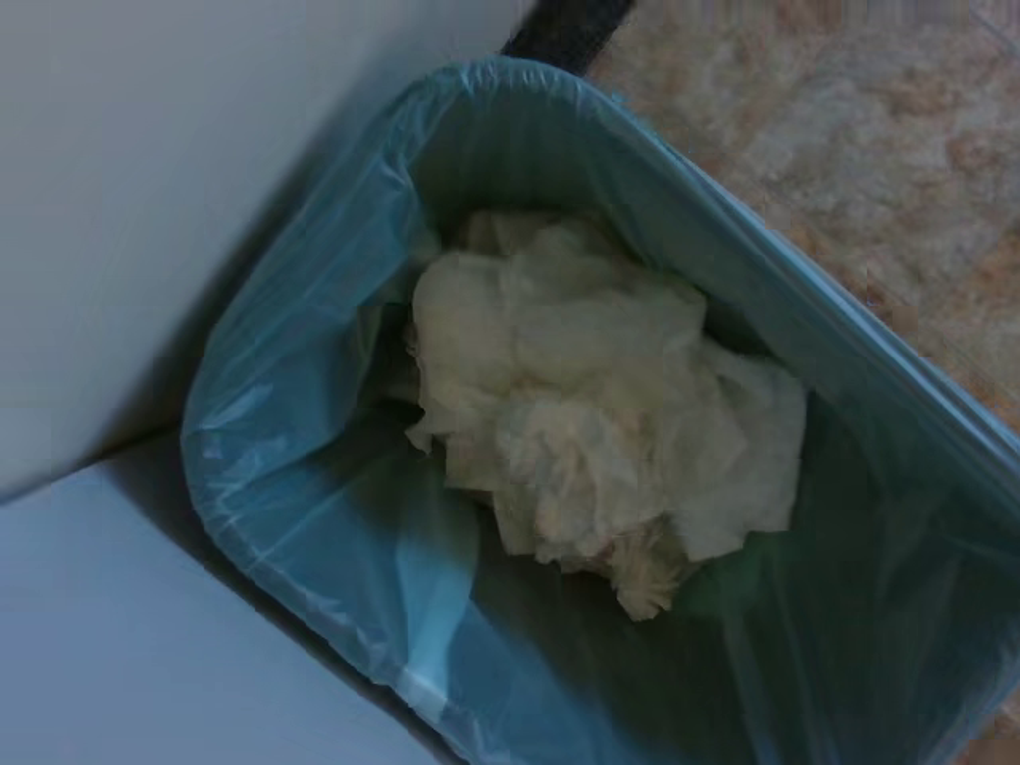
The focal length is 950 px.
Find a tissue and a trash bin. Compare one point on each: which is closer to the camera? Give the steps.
Tissue: pixel (574, 477), depth ≈ 60.1 cm
Trash bin: pixel (303, 477), depth ≈ 50.1 cm
Compare the depths: 50.1 < 60.1
Closer: trash bin
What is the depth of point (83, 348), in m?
0.36
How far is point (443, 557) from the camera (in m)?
0.54
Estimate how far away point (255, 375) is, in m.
0.43
